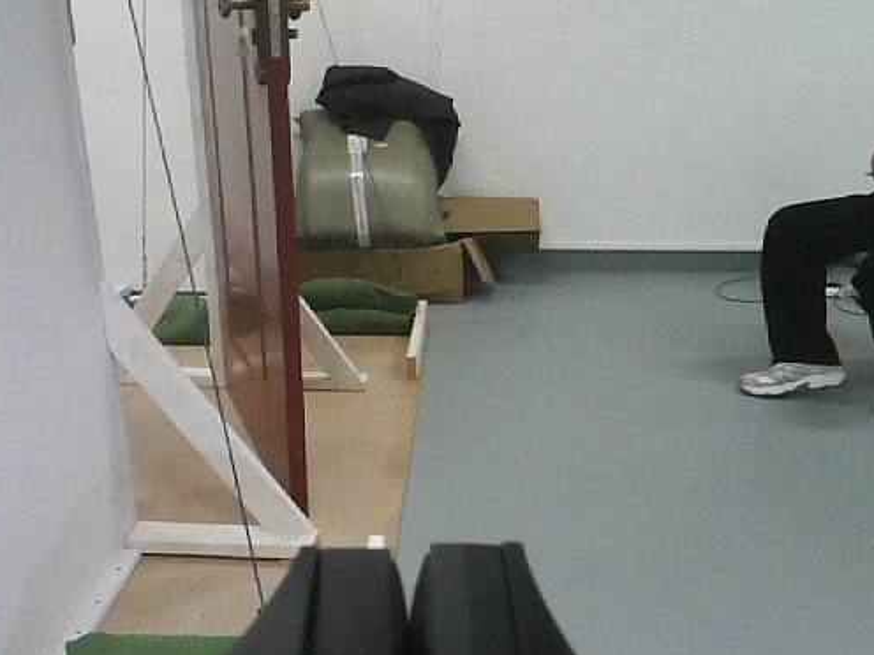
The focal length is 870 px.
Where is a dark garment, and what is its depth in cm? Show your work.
Position in the image: (365, 97)
Opposite edges: (327, 74), (453, 147)
Size in pixels = sqrt((453 - 327)**2 + (147 - 74)**2) = 146 px
Real size ~ 60.6 cm
Distance = focal length * real size / size in pixels = 870 * 60.6 / 146 = 361.1 cm
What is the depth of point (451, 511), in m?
1.995
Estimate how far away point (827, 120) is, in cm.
373.3
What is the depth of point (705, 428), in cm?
242.1
